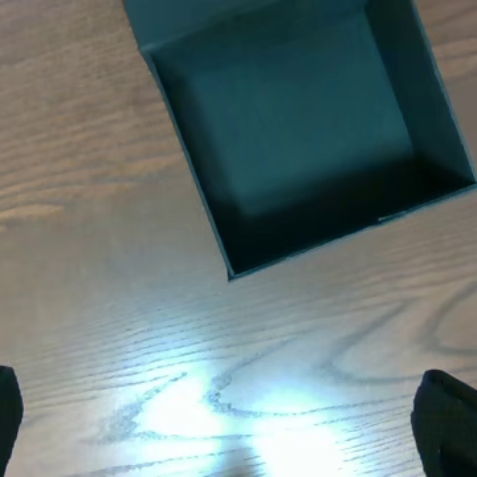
1. For the box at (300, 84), what's the left/right correction for the gripper?
A. 7.8 centimetres to the right B. 7.8 centimetres to the left
A
2. Report the distance the box lies ahead of the fingertips along the gripper's heading.
A. 34.0 centimetres B. 15.6 centimetres
A
